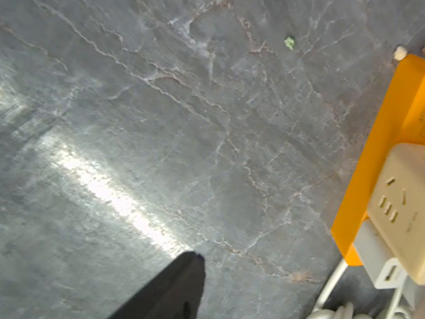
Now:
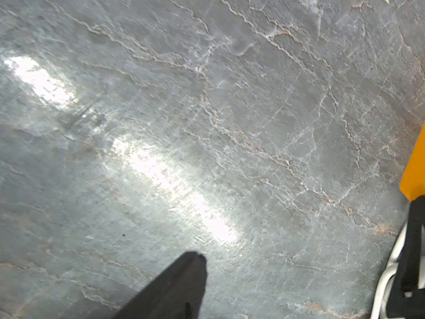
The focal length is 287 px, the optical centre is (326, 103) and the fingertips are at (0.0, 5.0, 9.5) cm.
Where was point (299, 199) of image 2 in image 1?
[197, 250]
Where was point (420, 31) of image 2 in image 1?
[331, 78]
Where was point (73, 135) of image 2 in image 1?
out of view
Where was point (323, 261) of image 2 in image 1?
[230, 313]
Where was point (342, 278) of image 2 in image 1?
out of view
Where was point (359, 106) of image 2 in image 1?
[265, 153]
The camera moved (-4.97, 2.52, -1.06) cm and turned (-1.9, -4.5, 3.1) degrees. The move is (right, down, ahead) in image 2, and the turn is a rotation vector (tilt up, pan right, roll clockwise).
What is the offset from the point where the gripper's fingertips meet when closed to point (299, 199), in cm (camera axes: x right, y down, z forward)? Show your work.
In image 1: (197, 250)
Lens distortion: small
Without the rotation = (197, 250) rotated by (1.9, 4.5, -3.1) degrees = (232, 240)
Shift in x = 232 - 299 = -67 px
Pixels from centre = 232 - 326 = -94 px
Depth = (focal length * move right - pixels from centre * move ahead) / shift = (287 * (-4.97) - (-94) * (-1.06)) / (-67) = (-1426.39 - 99.64) / (-67) = -1526.03 / (-67) = 22.8 cm
Right of the camera: about -2.1 cm
Down from the camera: about 7.1 cm
From the fingertips = (right, down, depth) - fingertips = (-2.1, 7.1, 22.8) - (0.0, 5.0, 9.5) = (-2.1, 2.1, 13.3) cm
Would closing now pinch that exact spot? no
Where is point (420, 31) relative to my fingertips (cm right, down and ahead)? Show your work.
In image 1: (331, 78)
Lens distortion: small
Without the rotation = (331, 78) rotated by (1.9, 4.5, -3.1) degrees = (352, 67)
Shift in x = 352 - 420 = -68 px
Pixels from centre = 352 - 326 = 26 px
Depth = (focal length * move right - pixels from centre * move ahead) / shift = (287 * (-4.97) - 26 * (-1.06)) / (-68) = (-1426.39 - (-27.56)) / (-68) = -1398.83 / (-68) = 20.6 cm
Right of the camera: about 6.7 cm
Down from the camera: about -4.9 cm
From the fingertips = (right, down, depth) - fingertips = (6.7, -4.9, 20.6) - (0.0, 5.0, 9.5) = (6.7, -9.9, 11.1) cm
Would closing now pinch that exact spot? no
